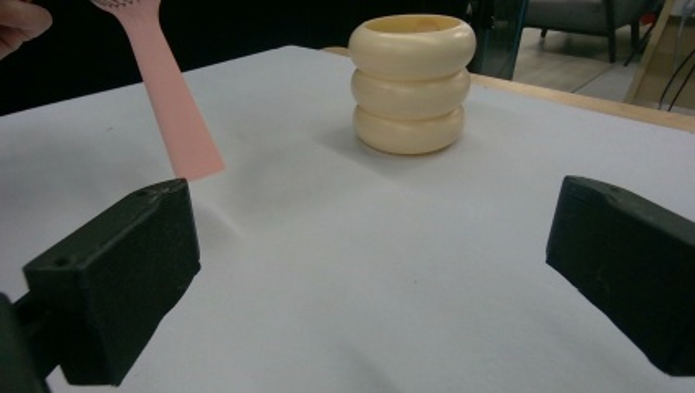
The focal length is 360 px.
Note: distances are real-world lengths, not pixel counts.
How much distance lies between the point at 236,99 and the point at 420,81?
0.886 ft

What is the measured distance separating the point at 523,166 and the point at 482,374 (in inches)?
7.49

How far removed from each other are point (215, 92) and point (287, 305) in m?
0.38

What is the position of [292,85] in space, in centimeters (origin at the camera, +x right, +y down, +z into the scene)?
(-7.4, -15.0, 48.5)

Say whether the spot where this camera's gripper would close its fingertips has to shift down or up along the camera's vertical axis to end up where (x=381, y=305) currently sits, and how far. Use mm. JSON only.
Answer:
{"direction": "down", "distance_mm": 51}

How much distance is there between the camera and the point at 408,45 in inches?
10.05

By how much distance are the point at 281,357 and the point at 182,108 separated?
0.517 ft

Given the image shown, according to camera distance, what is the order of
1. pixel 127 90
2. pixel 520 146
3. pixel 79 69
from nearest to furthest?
1. pixel 520 146
2. pixel 127 90
3. pixel 79 69

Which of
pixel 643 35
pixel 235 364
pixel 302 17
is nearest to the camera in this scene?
pixel 235 364

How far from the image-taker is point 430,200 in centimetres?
25.9

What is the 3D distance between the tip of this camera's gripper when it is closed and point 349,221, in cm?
13.2

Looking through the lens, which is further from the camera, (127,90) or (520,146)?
(127,90)

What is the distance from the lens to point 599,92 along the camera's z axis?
2.23 meters

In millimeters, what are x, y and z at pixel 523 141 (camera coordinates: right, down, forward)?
(162, -50, 325)

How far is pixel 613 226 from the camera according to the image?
0.243 feet

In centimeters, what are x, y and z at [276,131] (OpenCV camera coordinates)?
(-7.3, -6.7, 36.8)

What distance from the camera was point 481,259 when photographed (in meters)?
0.21

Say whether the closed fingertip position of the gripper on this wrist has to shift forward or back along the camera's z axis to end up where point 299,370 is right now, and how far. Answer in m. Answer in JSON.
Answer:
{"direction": "forward", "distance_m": 0.049}

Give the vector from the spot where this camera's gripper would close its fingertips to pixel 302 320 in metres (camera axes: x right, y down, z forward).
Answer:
(-0.032, 0.057, 0.070)

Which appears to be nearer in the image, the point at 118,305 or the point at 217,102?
the point at 118,305

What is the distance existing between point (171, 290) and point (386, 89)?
0.24m

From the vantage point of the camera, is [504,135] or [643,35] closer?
[504,135]

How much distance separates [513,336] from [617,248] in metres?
0.11

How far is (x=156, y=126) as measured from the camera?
15.48 inches

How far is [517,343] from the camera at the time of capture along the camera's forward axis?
0.543 ft

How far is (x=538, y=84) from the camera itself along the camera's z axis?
2.40 meters

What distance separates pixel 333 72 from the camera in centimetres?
52.5
